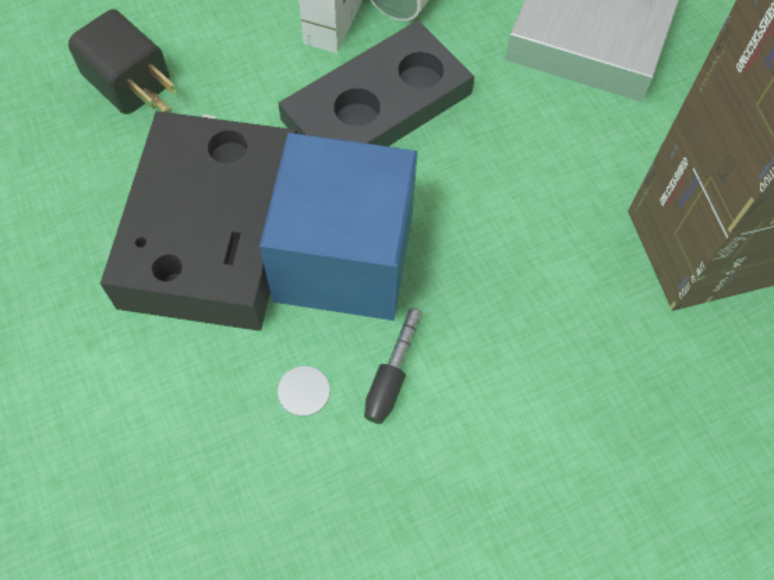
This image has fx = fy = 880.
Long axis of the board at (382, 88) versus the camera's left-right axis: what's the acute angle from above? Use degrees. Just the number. 37
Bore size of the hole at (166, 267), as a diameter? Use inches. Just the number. 0.5
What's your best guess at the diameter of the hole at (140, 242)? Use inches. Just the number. 0.2
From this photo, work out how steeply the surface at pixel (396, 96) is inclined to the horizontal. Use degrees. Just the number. 0
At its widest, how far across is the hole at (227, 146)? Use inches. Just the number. 0.7
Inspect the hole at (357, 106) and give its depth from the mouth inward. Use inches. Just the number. 0.5
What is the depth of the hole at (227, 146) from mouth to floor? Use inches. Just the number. 0.4
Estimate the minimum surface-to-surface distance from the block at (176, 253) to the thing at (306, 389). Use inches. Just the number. 0.9
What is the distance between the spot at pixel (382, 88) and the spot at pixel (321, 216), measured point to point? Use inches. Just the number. 4.2
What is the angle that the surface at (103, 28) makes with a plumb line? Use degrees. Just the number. 90
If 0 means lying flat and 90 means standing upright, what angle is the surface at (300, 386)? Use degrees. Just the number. 0
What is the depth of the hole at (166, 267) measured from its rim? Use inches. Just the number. 0.7
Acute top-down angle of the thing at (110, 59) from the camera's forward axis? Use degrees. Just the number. 47
